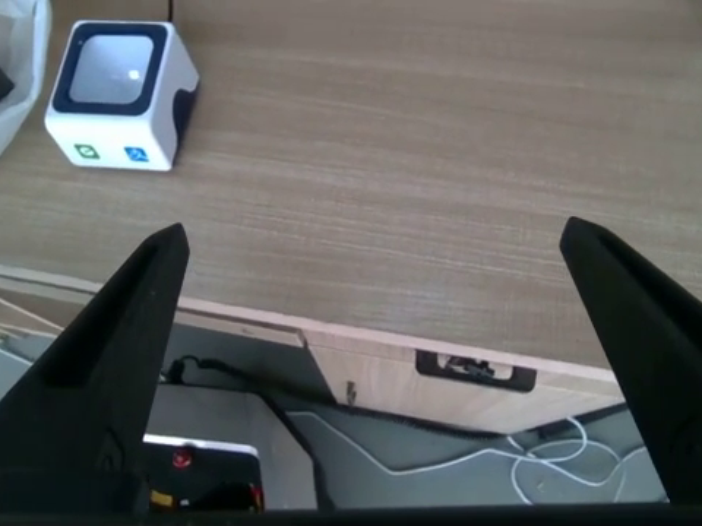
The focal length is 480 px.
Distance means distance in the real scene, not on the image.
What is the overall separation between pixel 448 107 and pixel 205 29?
270mm

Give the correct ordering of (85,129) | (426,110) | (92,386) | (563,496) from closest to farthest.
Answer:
(92,386) < (85,129) < (426,110) < (563,496)

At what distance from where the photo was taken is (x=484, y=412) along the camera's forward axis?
0.74m

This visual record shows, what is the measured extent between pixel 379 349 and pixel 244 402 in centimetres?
62.1

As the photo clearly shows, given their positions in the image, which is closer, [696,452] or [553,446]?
[696,452]

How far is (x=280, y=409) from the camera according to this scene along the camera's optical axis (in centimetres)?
103.2

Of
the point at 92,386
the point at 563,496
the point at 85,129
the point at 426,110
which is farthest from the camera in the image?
the point at 563,496

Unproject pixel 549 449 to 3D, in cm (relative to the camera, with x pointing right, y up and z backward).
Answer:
(41.7, -39.3, -101.7)

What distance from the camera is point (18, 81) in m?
0.46

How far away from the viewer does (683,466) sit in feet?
0.27

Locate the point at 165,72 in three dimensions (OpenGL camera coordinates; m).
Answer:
(-0.156, 0.161, -0.396)

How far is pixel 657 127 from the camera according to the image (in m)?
0.44

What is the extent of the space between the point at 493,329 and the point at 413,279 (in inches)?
2.86

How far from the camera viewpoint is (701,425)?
0.08 meters

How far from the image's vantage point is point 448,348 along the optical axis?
0.38 m

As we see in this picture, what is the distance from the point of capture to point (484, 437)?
40.85 inches

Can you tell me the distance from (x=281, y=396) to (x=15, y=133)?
76.2 cm

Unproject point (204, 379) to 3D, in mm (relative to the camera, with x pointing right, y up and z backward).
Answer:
(-330, -261, -1059)

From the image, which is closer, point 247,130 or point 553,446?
point 247,130

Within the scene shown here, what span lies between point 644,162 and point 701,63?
5.51 inches

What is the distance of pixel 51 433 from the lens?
0.219 ft

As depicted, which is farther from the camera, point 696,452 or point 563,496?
point 563,496

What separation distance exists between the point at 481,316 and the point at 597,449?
83.7cm
